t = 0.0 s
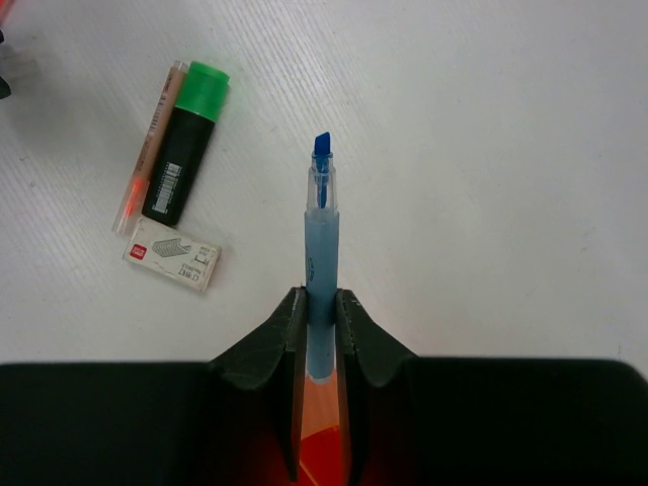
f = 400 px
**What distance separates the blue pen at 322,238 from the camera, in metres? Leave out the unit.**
0.122

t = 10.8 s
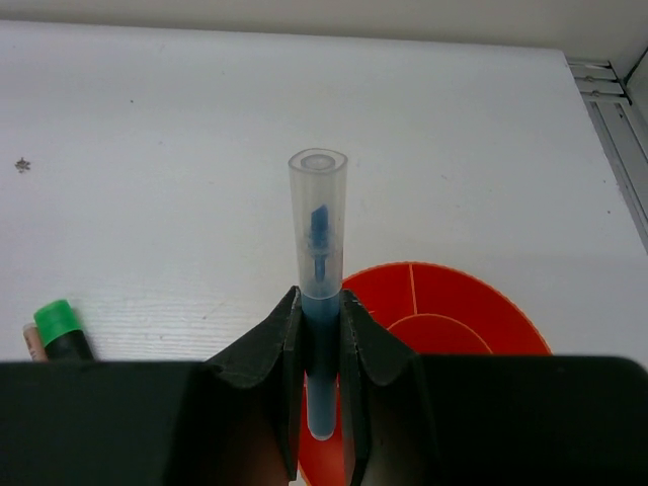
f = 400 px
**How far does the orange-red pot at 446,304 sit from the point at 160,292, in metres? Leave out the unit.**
0.229

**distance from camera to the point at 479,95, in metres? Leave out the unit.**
0.472

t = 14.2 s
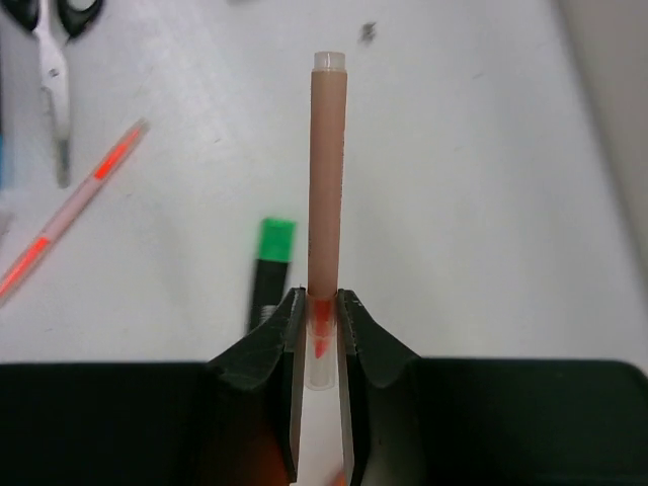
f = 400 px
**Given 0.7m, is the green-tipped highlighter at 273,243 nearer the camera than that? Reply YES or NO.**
YES

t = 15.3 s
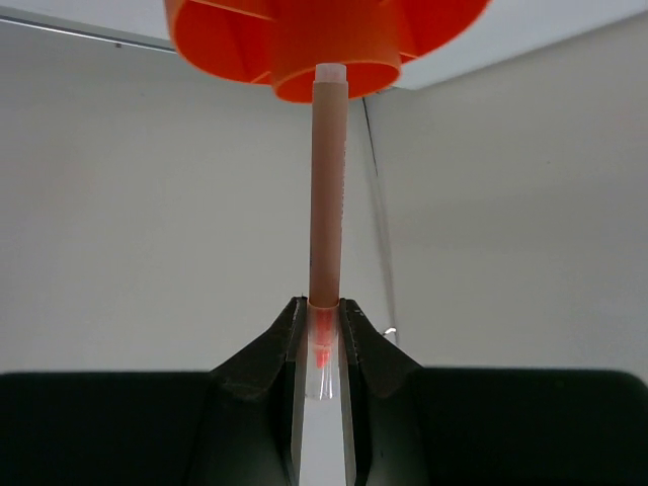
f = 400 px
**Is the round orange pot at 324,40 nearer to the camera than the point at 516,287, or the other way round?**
round orange pot at 324,40

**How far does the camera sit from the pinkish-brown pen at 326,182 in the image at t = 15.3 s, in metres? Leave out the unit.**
0.118

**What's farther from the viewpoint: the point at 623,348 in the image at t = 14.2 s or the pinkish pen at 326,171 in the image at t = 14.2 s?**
point at 623,348 in the image at t = 14.2 s

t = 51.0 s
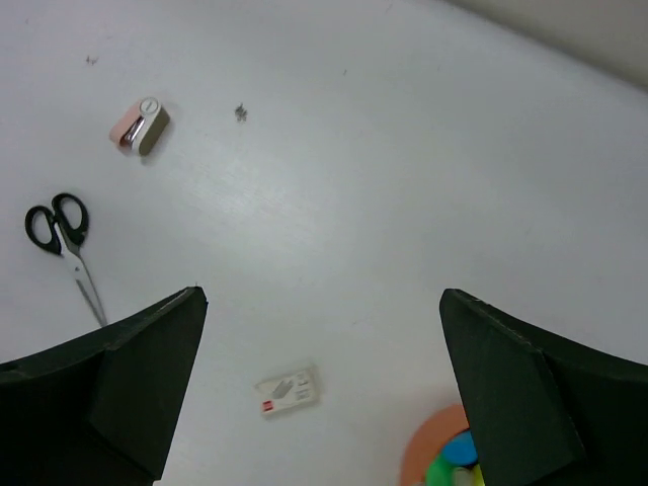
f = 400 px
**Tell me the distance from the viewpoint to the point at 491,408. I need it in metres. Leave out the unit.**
0.104

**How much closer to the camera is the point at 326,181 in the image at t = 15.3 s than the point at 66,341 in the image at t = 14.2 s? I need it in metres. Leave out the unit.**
0.138

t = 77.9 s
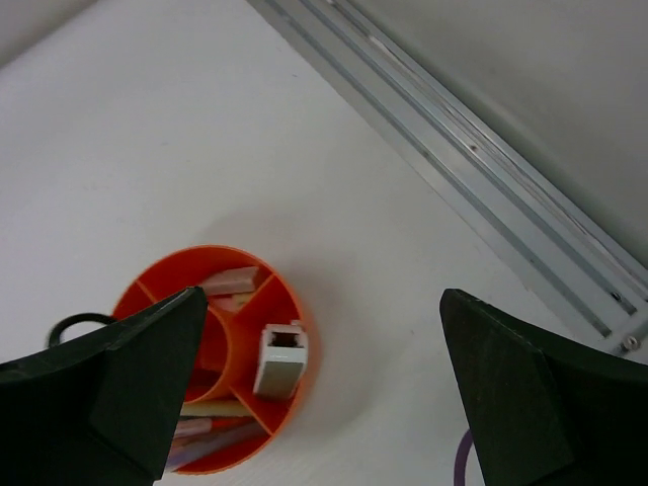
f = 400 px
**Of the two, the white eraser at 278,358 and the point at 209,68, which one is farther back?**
point at 209,68

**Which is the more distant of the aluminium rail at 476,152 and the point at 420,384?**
aluminium rail at 476,152

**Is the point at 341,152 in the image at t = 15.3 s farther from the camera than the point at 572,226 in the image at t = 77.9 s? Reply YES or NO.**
NO

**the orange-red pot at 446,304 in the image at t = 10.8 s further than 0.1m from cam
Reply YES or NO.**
YES

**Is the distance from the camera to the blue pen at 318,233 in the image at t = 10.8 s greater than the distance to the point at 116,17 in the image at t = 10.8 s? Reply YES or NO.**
NO

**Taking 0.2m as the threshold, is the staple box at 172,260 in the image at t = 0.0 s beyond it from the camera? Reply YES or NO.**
YES

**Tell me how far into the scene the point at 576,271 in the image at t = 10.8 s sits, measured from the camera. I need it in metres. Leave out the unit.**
0.347

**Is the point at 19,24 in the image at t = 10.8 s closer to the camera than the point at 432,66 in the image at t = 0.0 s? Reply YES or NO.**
NO

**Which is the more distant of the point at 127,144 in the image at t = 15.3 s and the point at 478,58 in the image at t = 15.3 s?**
point at 478,58 in the image at t = 15.3 s

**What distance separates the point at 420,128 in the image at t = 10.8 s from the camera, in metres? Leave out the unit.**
0.441

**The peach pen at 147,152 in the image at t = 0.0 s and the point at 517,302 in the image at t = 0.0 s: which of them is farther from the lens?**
point at 517,302 in the image at t = 0.0 s

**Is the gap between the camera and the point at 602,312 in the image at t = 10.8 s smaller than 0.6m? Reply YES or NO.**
YES

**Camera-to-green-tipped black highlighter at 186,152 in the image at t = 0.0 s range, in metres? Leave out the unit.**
0.253

